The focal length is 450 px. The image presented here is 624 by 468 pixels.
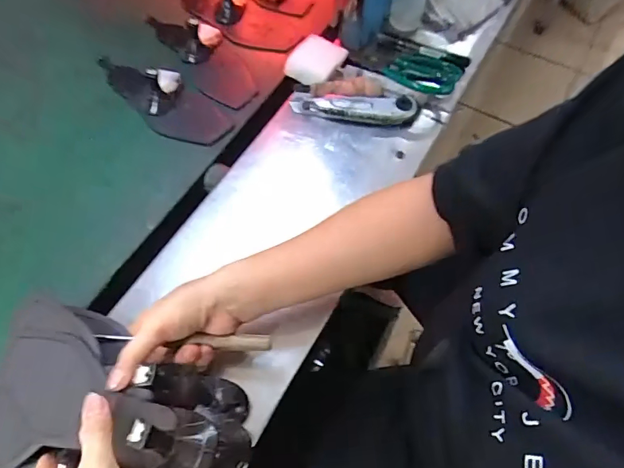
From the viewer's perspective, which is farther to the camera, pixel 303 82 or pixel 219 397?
pixel 303 82

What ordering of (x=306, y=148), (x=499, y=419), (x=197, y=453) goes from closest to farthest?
(x=499, y=419)
(x=197, y=453)
(x=306, y=148)

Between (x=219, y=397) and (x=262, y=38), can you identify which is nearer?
(x=219, y=397)

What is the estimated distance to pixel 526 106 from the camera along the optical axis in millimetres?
1994

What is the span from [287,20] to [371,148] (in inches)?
11.17

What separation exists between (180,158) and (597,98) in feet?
1.586

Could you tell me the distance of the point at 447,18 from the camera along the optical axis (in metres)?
0.645

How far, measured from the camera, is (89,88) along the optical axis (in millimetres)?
644

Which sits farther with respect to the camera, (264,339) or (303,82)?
(303,82)

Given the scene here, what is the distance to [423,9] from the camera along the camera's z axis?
65.5 cm

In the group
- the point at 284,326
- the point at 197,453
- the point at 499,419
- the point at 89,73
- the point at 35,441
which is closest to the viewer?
the point at 499,419

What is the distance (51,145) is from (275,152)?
0.307 meters

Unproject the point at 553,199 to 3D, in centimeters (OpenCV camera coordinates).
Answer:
(15.2, -2.2, 28.1)

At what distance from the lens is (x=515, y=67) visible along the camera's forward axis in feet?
6.150

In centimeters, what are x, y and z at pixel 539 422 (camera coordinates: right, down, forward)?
(11.9, 9.8, 23.3)

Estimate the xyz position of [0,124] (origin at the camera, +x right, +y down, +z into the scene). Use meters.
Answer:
(-0.429, -0.151, 0.615)

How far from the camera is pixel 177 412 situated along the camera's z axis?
33.3cm

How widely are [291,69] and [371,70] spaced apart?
0.107 m

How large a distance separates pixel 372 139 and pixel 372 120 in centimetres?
2.4

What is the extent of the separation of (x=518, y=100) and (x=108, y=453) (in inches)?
83.09

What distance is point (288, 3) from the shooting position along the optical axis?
69.1 centimetres

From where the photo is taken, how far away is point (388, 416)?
51.7 cm

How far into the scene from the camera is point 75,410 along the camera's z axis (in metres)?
0.365
